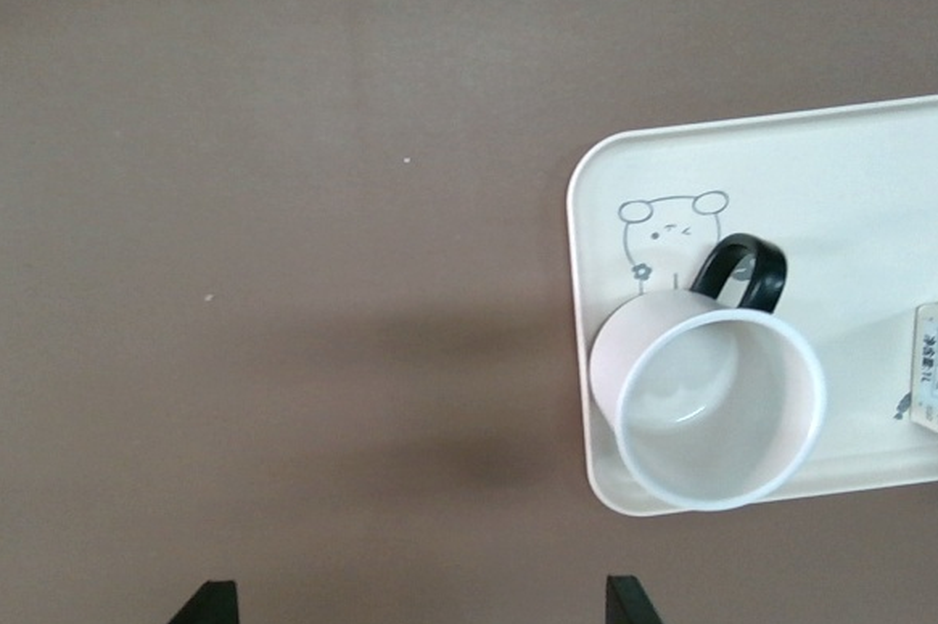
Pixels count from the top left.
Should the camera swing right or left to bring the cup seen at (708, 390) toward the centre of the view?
Right.
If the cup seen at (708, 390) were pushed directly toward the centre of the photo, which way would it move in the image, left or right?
Left.
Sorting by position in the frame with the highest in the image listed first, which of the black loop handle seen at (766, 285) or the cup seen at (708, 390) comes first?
The black loop handle.
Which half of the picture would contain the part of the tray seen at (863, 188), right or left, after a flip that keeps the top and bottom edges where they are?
Left.
